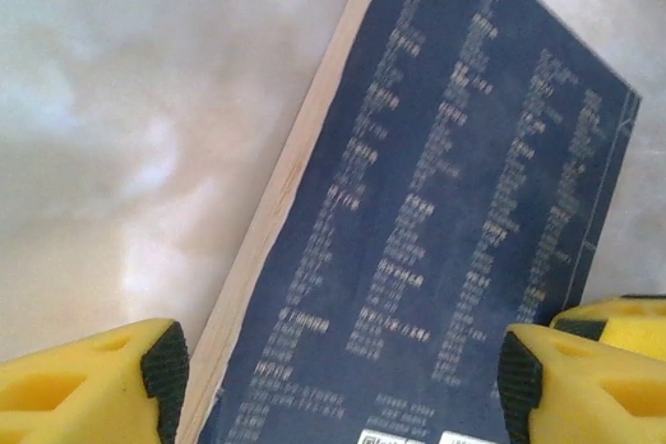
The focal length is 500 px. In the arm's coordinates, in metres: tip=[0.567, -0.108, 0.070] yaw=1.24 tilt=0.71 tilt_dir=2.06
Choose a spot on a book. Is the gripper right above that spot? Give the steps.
Book: pixel (430, 216)
Where the gripper would land: (273, 309)
Gap right in the image ≈ 0.051 m
Gap up in the image ≈ 0.022 m
Image right, in the arm's axes = (cos(yaw), sin(yaw)) = (cos(1.24), sin(1.24)) = (0.325, 0.946)
Image up, in the arm's axes = (-sin(yaw), cos(yaw)) = (-0.946, 0.325)
Move = gap right * image right + gap up * image up = 0.051 * (0.325, 0.946) + 0.022 * (-0.946, 0.325) = (-0.004, 0.055) m
New position = tip + move = (0.567, -0.108) + (-0.004, 0.055) = (0.563, -0.053) m
Length of the move = sqrt((-0.004)^2 + 0.055^2) = 0.055 m
Lined up (within 0.02 m)? 0.055 >= 0.02, so no
